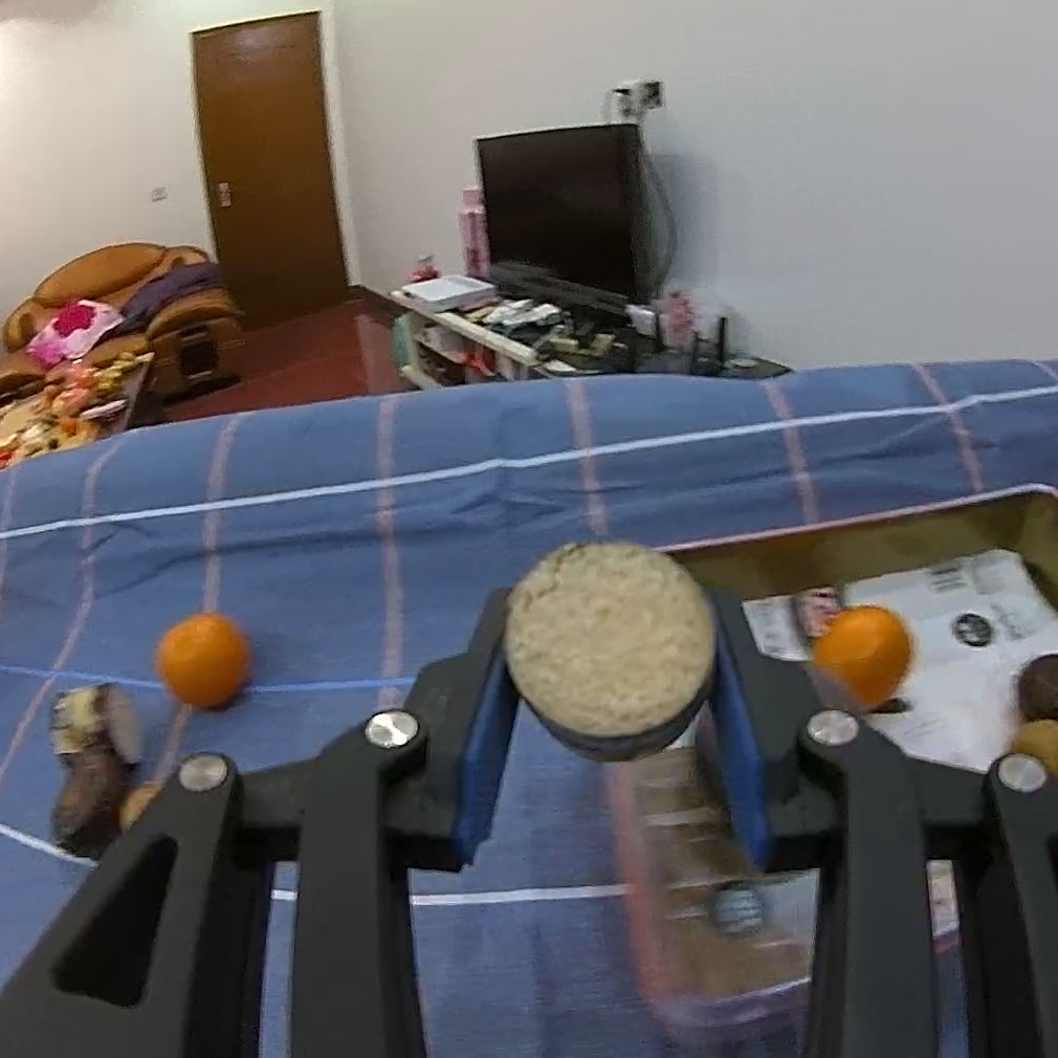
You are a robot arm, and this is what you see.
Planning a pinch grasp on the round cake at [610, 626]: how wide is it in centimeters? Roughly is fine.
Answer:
Somewhere near 3 cm.
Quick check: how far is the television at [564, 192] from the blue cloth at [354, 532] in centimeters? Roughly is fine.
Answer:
Around 156 cm, point to point.
